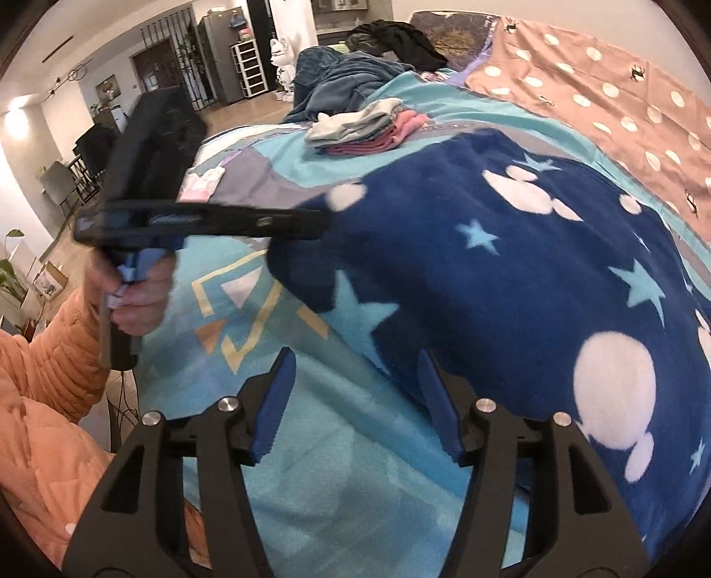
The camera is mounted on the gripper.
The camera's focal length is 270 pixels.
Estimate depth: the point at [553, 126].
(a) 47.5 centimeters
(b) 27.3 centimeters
(a)
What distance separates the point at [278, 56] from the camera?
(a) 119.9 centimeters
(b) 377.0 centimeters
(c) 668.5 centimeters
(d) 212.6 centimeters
(d)
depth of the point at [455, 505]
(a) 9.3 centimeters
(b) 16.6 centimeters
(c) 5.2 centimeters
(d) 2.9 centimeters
(a)
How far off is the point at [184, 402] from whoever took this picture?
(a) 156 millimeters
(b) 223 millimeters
(a)
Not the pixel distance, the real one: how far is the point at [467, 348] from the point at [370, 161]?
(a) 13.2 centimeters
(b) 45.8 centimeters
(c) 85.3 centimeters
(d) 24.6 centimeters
(b)
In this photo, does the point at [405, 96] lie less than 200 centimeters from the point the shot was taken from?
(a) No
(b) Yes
(b)
